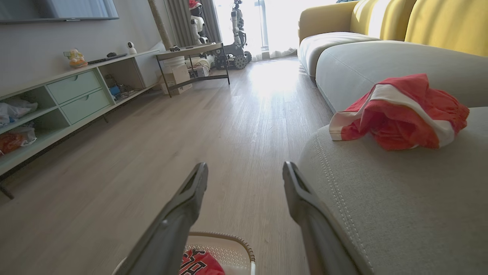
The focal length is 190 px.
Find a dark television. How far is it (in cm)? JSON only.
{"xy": [38, 10], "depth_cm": 133.1}
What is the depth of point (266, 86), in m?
2.031
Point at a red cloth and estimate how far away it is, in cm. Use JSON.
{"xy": [412, 115], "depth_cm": 23.3}
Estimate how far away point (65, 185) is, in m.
1.038
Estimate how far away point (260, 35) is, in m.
3.446
